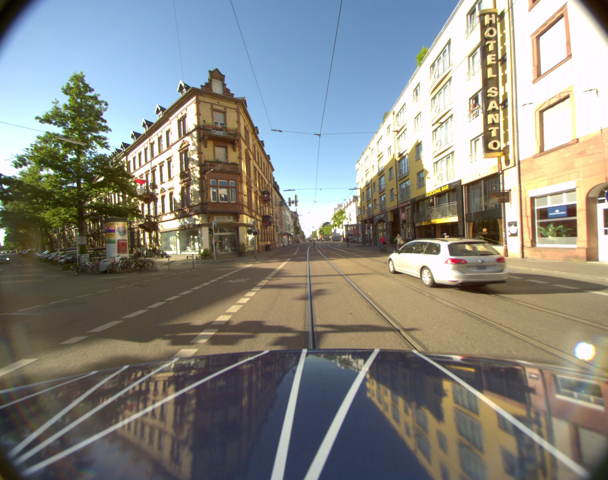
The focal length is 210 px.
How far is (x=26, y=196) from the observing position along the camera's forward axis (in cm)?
1813

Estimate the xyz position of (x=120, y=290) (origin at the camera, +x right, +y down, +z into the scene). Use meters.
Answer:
(-7.56, 1.99, 8.74)

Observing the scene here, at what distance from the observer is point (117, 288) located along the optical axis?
9.39 metres

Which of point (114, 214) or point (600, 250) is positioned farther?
point (114, 214)

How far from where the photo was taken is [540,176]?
10.1 m

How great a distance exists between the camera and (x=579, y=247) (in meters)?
8.82

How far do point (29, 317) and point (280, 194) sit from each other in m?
49.3

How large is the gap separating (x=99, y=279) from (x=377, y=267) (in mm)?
16775

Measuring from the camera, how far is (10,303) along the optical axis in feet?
24.3

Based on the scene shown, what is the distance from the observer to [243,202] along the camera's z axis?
2254 centimetres

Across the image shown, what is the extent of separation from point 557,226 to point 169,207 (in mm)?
32222

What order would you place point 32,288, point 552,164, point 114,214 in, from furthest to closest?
1. point 114,214
2. point 32,288
3. point 552,164

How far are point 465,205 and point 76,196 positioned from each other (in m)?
33.2

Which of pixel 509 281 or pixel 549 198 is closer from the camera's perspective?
pixel 509 281

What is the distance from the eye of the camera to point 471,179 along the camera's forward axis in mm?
14210

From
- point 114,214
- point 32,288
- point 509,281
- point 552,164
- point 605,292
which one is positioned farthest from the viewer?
point 114,214

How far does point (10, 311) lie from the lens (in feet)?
20.5

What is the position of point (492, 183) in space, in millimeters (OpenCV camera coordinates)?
(11568, -3651, 13195)

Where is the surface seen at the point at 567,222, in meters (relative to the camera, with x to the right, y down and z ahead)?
(13.38, -1.01, 10.90)

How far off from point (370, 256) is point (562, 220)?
10.8 m

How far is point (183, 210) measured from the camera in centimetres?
2285

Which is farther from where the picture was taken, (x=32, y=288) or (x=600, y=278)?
(x=32, y=288)

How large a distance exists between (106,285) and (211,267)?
245 inches
